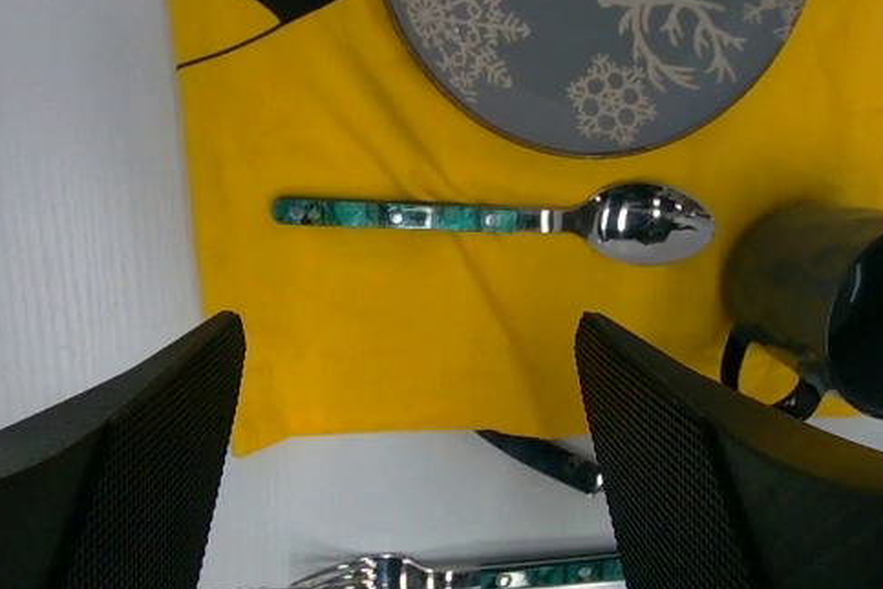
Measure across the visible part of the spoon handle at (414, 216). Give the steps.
Physical size ≈ 13.2 cm
Opposite edges: (273, 211), (548, 221)
Size in pixels = √((548 − 273)² + (221 − 211)²) = 275 px
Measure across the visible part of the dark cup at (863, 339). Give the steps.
Physical size ≈ 8.7 cm
Opposite edges: (862, 410), (866, 210)
Size in pixels = √((866 − 862)² + (410 − 210)²) = 200 px
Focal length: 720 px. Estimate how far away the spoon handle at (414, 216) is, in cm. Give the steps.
Depth = focal length × physical size ÷ size in pixels = 720 × 13.2 ÷ 275 = 34.6 cm
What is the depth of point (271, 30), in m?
0.31
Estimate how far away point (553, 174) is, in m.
0.35
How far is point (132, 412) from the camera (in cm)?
9.5
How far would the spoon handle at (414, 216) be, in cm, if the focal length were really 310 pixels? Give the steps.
Depth = focal length × physical size ÷ size in pixels = 310 × 13.2 ÷ 275 = 14.9 cm
